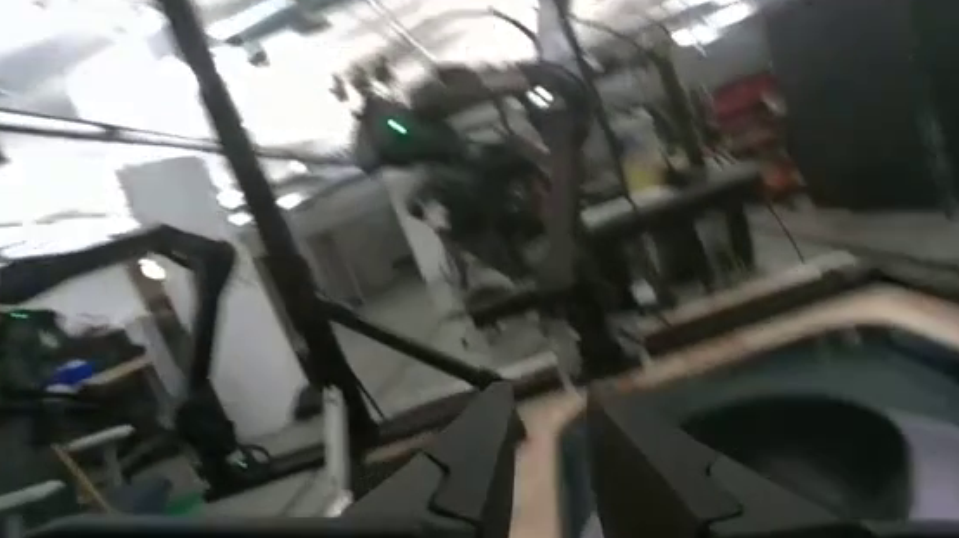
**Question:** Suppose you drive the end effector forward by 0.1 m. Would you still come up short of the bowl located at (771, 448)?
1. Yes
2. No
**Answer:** 1

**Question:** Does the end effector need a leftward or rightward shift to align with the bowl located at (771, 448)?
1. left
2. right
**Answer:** 2

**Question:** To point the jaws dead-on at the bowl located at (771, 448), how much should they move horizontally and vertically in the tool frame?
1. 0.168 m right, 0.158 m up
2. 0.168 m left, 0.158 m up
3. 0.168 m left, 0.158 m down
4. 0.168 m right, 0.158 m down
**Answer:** 4

